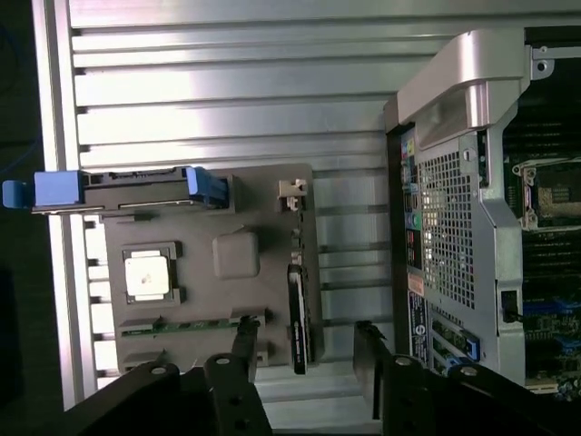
**Is the surface at 60,320 at a shallower depth than the surface at 493,183? Answer yes or no.**
no

**Depth ordering question: the surface at 45,375 in front of the surface at 195,129 relative to the camera? Answer yes or no.**
no

**Compute the depth of the surface at 79,371 in camera coordinates. I need it in centimeters.**
37.8 centimetres

**depth from camera for the surface at 565,111
I need it in centimeters.**
36.3 centimetres

**Let me know the depth of the surface at 210,313. I need it in centimeters.**
37.4 centimetres

**Please estimate how far the surface at 60,320 lies from the surface at 210,313. I need it in centimeters.**
16.0 centimetres

**Tell me the distance between the surface at 79,371 and the surface at 195,129. I need it in centimeters.**
28.6 centimetres

